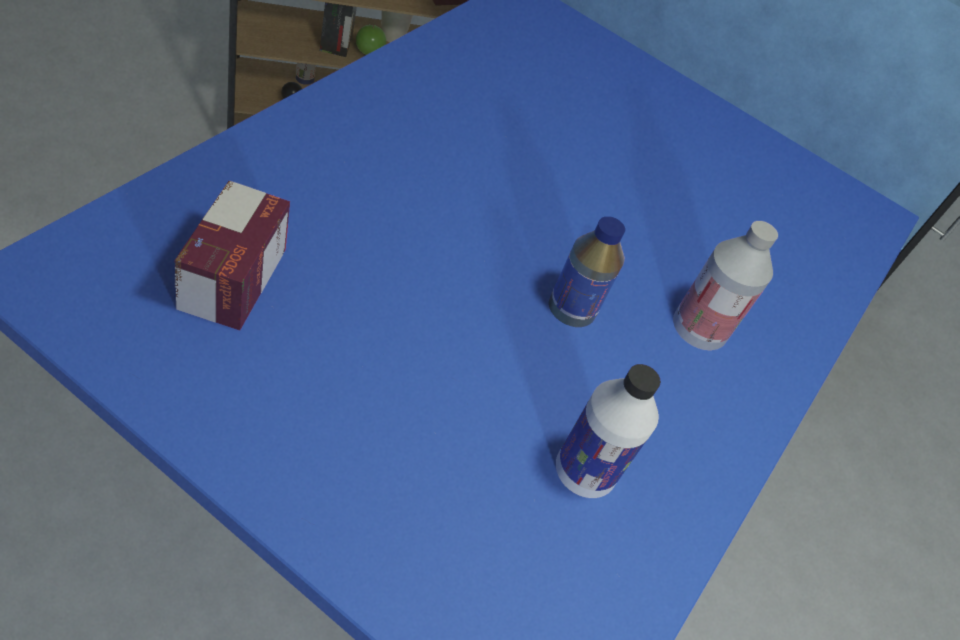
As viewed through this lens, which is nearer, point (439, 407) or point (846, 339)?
point (439, 407)

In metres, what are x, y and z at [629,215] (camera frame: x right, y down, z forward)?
(0.197, -0.138, 1.174)

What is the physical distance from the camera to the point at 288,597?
1666mm

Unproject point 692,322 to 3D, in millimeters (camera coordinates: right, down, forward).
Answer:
(246, 3, 1031)

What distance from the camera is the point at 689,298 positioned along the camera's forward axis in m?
1.03

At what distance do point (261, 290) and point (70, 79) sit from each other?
1819mm

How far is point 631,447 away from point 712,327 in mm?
265

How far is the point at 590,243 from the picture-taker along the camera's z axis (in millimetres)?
952

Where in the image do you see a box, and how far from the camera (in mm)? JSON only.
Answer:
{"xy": [231, 255], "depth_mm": 874}

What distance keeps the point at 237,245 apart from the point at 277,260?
3.64 inches

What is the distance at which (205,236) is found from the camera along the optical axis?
882mm

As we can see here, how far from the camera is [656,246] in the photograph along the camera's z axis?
1147 millimetres

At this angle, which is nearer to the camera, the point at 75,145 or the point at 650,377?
the point at 650,377

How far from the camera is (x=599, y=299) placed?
3.257ft

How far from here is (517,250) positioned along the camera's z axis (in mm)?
1083

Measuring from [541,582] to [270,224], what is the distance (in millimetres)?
443

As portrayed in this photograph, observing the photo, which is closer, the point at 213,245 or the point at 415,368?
the point at 213,245

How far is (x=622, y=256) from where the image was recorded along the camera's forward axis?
966 mm
